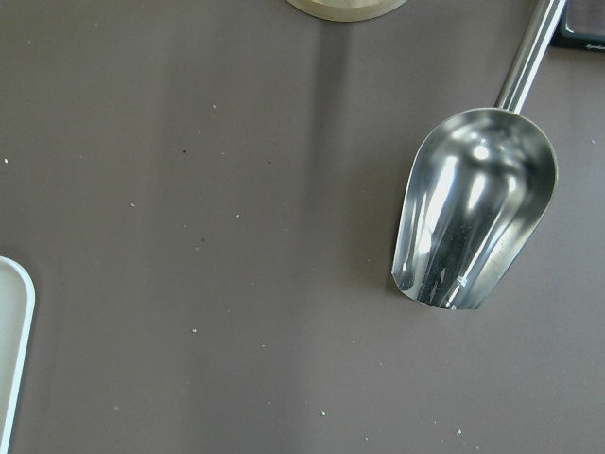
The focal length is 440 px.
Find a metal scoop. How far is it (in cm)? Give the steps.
Location: (473, 218)
Opposite edges: (439, 124), (555, 183)
Apparent span = √((555 − 439)² + (183 − 124)²) = 130 px
True span ≈ 8.7 cm
Depth = focal length × true span / apparent span = 440 × 8.7 / 130 = 29.4 cm
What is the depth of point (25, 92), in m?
0.36
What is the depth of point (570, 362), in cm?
32.8
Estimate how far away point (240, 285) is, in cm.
34.4
